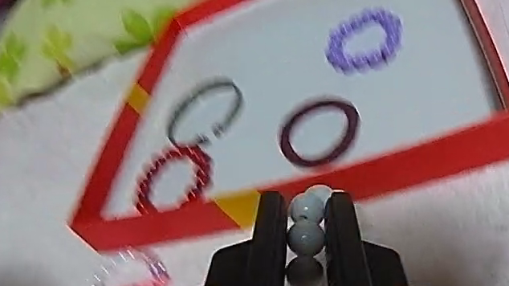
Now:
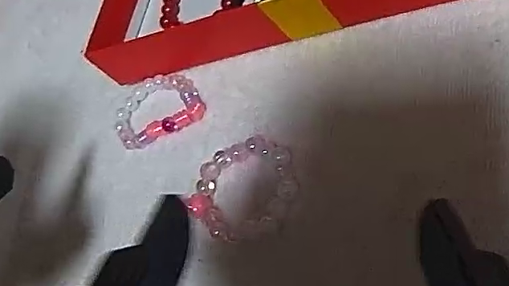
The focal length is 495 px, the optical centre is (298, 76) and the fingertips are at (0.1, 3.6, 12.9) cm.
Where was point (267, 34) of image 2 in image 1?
[222, 223]
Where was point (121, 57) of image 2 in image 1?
[99, 230]
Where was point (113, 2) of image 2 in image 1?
[95, 182]
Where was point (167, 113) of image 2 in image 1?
[137, 282]
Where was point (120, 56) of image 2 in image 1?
[98, 230]
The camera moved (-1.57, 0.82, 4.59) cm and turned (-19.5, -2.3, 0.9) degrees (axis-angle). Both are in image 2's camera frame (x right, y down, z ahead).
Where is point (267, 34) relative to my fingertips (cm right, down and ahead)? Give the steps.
In image 1: (222, 223)
Lens distortion: too large to triangulate
Estimated depth ≈ 21.8 cm
Right of the camera = (x - centre x) × depth / focal length = (267 - 298) × 21.8 / 495 = -1.4 cm
Down from the camera = (y - centre y) × depth / focal length = (34 - 76) × 21.8 / 495 = -1.8 cm
From the fingertips = (right, down, depth) - fingertips = (-1.4, -1.8, 21.8) - (0.1, 3.6, 12.9) = (-1.5, -5.4, 8.9) cm
Between the fingers? no
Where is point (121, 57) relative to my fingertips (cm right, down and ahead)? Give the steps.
In image 1: (99, 230)
Lens distortion: too large to triangulate
Estimated depth ≈ 24.4 cm
Right of the camera ≈ -9.2 cm
Down from the camera ≈ -1.0 cm
From the fingertips = (right, down, depth) - fingertips = (-9.2, -1.0, 24.4) - (0.1, 3.6, 12.9) = (-9.3, -4.6, 11.5) cm
Between the fingers? no
